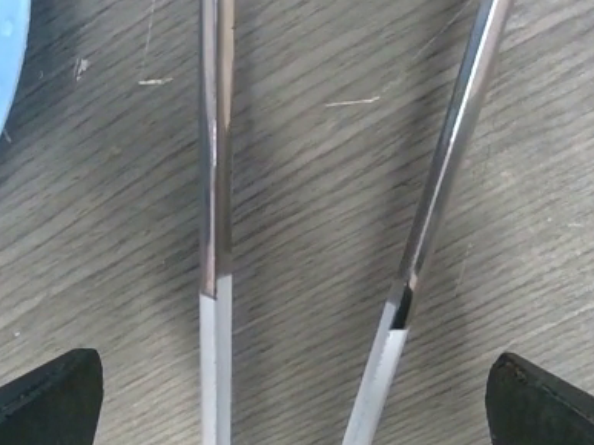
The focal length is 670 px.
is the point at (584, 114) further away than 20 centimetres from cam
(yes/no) No
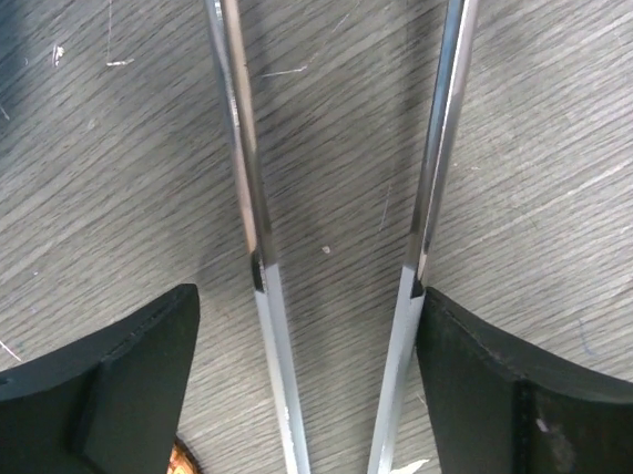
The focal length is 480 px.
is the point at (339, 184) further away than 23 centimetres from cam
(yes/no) No
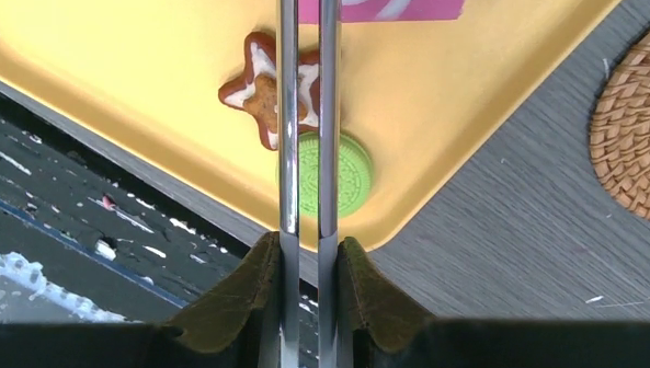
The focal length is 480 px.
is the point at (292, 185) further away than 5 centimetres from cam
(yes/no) Yes
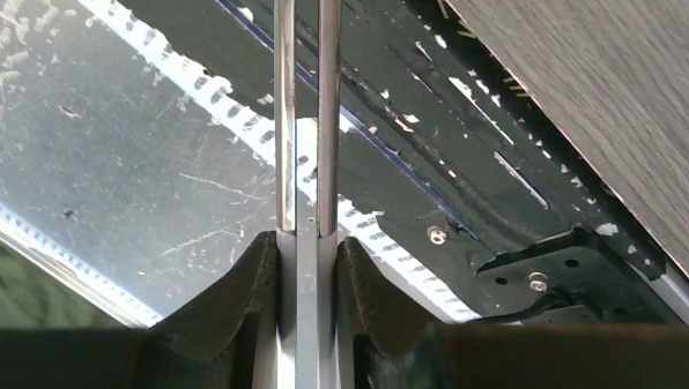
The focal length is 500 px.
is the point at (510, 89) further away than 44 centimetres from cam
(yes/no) No
